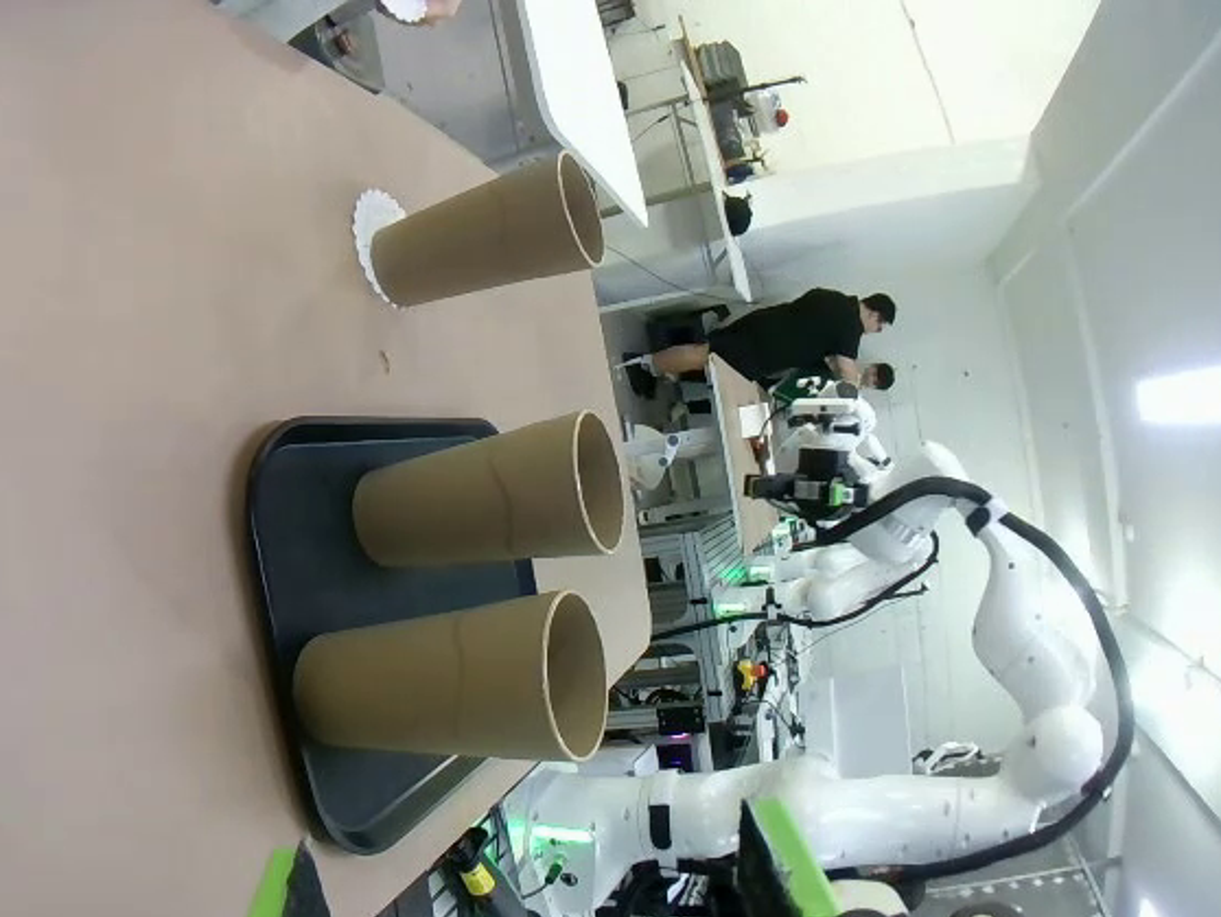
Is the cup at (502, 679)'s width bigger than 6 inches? no
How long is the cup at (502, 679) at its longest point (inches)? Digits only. 6.7
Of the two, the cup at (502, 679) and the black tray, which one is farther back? black tray
